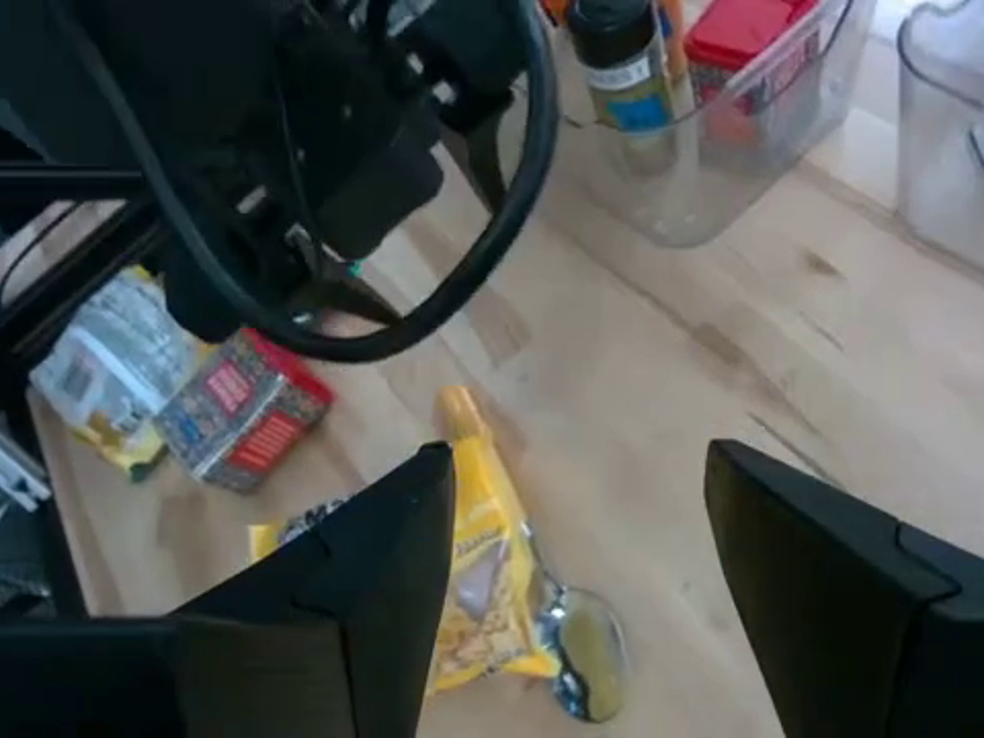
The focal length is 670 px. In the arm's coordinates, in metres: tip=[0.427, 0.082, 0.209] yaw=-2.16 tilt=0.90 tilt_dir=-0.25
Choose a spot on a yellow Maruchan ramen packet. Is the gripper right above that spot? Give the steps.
Yellow Maruchan ramen packet: pixel (486, 642)
Where the gripper would land: (751, 616)
Error right in the image ≈ -0.104 m
Error up in the image ≈ -0.010 m
Image right, in the arm's axes = (cos(yaw), sin(yaw)) = (cos(-2.16), sin(-2.16)) = (-0.556, -0.831)
Image up, in the arm's axes = (-sin(yaw), cos(yaw)) = (0.831, -0.556)
Move = error right * image right + error up * image up = -0.104 * (-0.556, -0.831) + (-0.010) * (0.831, -0.556) = (0.050, 0.092) m
Goal = tip + move = (0.427, 0.082) + (0.050, 0.092) = (0.477, 0.174) m
Length of the move = sqrt(0.050^2 + 0.092^2) = 0.105 m
Lined up (within 0.02 m)? 0.105 >= 0.02, so no
